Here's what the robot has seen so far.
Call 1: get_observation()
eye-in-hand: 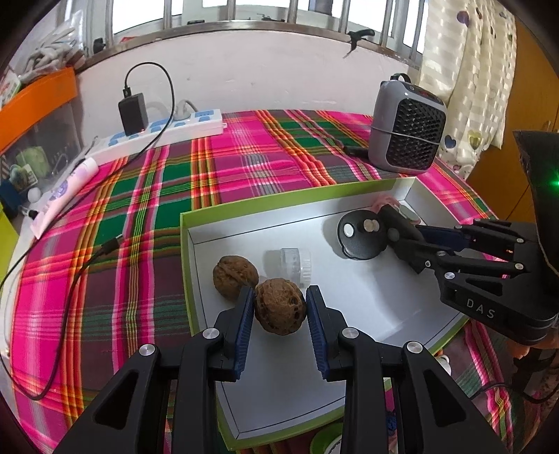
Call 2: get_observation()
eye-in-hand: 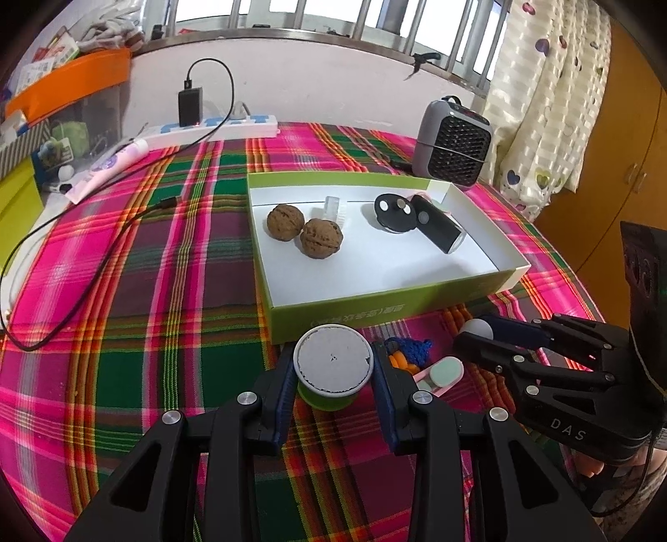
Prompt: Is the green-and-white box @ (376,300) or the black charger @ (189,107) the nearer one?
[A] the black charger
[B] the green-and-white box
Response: B

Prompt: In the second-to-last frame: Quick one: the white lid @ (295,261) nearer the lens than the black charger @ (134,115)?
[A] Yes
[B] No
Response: A

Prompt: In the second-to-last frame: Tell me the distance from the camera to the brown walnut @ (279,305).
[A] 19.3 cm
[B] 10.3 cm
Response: B

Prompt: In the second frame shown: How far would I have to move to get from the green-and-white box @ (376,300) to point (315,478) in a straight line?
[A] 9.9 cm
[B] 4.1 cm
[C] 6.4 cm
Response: A

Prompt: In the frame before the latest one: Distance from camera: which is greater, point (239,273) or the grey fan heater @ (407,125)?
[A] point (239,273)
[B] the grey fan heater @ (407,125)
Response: B

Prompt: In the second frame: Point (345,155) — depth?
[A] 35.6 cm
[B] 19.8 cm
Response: A

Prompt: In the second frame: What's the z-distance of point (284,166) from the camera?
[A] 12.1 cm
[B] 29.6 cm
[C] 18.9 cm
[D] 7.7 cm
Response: B

